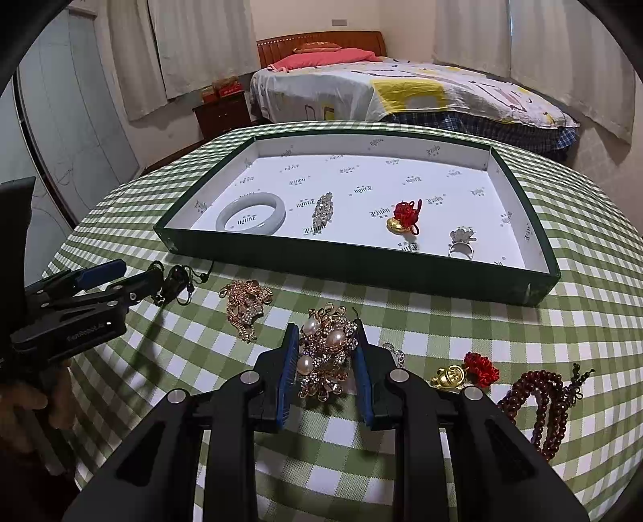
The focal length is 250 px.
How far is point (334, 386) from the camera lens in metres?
0.105

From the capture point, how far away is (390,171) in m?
0.258

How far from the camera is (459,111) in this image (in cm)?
49.4

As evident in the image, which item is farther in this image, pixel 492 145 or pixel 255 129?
pixel 255 129

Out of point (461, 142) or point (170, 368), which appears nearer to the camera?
point (170, 368)

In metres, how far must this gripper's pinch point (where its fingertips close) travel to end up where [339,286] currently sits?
0.045

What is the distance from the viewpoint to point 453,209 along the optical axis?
0.665 ft

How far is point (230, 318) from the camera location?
0.513ft

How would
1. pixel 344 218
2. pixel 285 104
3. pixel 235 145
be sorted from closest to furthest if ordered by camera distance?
pixel 344 218, pixel 235 145, pixel 285 104

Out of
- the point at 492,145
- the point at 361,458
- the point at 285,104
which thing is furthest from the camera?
the point at 285,104

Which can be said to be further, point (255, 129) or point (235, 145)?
point (255, 129)

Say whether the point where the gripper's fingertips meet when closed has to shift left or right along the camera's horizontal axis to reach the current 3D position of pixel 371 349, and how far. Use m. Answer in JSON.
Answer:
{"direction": "right", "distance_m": 0.017}

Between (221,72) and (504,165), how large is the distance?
243.2 cm

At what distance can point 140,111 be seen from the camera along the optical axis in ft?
4.747

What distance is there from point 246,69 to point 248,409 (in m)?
2.533

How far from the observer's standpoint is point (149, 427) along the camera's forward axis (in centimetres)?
4.5

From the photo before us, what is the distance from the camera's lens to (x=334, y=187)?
247mm

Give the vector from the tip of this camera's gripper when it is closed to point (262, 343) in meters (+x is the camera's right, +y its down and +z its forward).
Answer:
(-0.039, 0.010, 0.015)

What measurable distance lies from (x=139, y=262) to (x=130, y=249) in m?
0.050

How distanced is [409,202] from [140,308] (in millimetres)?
267

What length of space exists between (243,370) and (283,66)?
2204 millimetres

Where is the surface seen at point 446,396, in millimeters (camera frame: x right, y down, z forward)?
(41, 43, 67)

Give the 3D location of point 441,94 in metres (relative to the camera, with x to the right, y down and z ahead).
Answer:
(0.296, -0.444, 0.457)

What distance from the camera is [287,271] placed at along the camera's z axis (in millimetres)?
178

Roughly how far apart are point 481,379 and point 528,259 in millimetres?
112

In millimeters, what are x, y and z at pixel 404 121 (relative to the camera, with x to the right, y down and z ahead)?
(184, -341, 476)

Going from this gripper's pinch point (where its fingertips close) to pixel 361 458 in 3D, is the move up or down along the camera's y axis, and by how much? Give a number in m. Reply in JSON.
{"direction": "down", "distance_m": 0.057}
